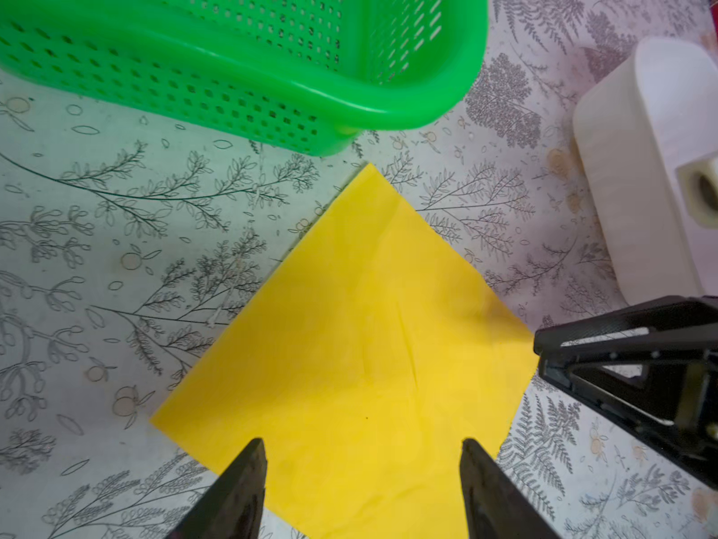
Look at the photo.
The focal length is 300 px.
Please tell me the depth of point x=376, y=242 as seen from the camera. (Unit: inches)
Around 8 inches
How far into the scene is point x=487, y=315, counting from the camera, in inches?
Around 9 inches
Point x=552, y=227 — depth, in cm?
Around 28 centimeters
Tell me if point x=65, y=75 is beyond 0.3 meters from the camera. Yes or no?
No
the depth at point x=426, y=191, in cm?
Around 24 centimeters
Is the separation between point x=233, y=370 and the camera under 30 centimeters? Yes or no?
Yes
